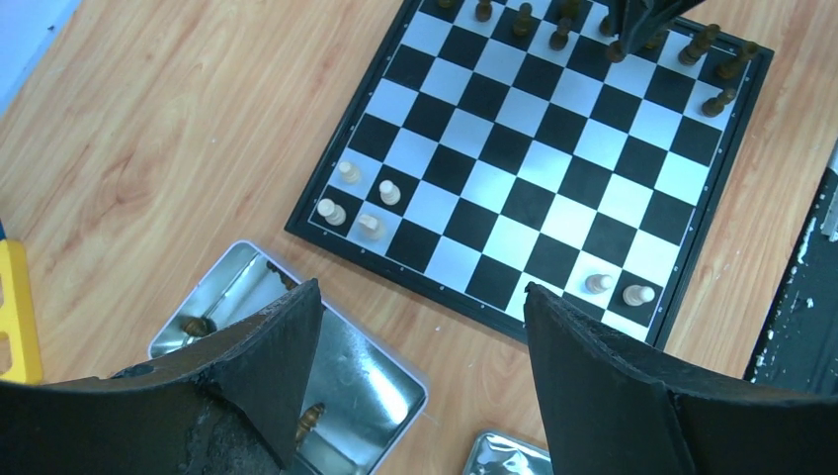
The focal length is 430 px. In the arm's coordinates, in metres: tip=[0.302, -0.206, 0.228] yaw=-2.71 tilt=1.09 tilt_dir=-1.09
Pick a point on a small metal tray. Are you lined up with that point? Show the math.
Small metal tray: pixel (368, 386)
Spot straight below the gripper: (445, 313)
Offset right in the picture ≈ -0.063 m
Offset up in the picture ≈ -0.061 m
Picture right, in the arm's axes = (cos(yaw), sin(yaw)) = (cos(-2.71), sin(-2.71)) = (-0.908, -0.418)
Picture up, in the arm's axes = (-sin(yaw), cos(yaw)) = (0.418, -0.908)
Move = offset right · picture right + offset up · picture up = -0.063 · (-0.908, -0.418) + (-0.061) · (0.418, -0.908) = (0.032, 0.082) m
Goal = tip + move = (0.302, -0.206) + (0.032, 0.082) = (0.334, -0.124) m
Distance to move = √(0.032² + 0.082²) = 0.088 m
Lined up (within 0.02 m)? 0.088 ≥ 0.02, so no
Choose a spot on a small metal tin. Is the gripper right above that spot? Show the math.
Small metal tin: pixel (501, 455)
Spot straight below the gripper: (445, 313)
Offset right in the picture ≈ 0.046 m
Offset up in the picture ≈ -0.111 m
Picture right, in the arm's axes = (cos(yaw), sin(yaw)) = (cos(-2.71), sin(-2.71)) = (-0.908, -0.418)
Picture up, in the arm's axes = (-sin(yaw), cos(yaw)) = (0.418, -0.908)
Move = offset right · picture right + offset up · picture up = 0.046 · (-0.908, -0.418) + (-0.111) · (0.418, -0.908) = (-0.088, 0.082) m
Goal = tip + move = (0.302, -0.206) + (-0.088, 0.082) = (0.214, -0.124) m
Distance to move = √((-0.088)² + 0.082²) = 0.120 m
Lined up (within 0.02 m)? 0.120 ≥ 0.02, so no
